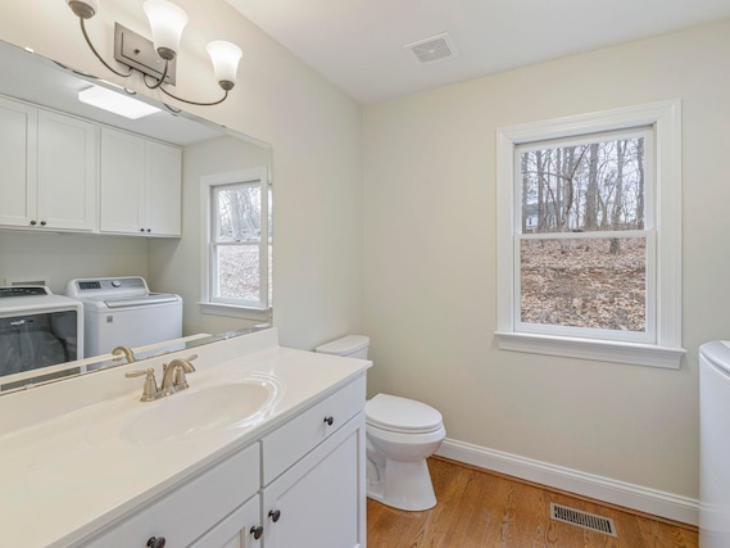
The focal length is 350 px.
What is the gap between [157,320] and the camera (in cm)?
131

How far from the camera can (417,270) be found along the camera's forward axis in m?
2.34

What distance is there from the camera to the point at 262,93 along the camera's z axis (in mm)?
1699

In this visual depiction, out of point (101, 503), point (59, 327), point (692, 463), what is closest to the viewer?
point (101, 503)

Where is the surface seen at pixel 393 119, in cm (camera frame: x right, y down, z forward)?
(20, -106, 241)

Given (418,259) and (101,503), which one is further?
(418,259)

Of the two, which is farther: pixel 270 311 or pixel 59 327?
pixel 270 311

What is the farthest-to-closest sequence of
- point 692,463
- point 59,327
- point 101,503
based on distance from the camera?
point 692,463, point 59,327, point 101,503

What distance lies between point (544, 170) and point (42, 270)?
2.35 m

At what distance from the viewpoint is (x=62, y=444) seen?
0.86m

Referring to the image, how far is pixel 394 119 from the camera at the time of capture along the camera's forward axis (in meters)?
2.40

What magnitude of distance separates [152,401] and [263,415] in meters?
0.39

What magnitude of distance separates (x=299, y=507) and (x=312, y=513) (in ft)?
0.27

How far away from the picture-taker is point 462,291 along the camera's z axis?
2.20m

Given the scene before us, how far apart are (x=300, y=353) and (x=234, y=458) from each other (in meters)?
0.78

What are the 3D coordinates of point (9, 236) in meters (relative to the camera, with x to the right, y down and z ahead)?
(-0.95, -0.10, 0.95)

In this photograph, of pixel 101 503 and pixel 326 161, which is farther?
pixel 326 161

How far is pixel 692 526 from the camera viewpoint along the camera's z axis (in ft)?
5.43

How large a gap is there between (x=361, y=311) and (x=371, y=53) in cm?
161

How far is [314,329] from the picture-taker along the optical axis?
208 cm

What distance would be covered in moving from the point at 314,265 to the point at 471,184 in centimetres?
108

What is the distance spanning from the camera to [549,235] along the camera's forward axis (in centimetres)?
203

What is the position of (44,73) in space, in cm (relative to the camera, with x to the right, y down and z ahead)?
(-91, -57, 101)
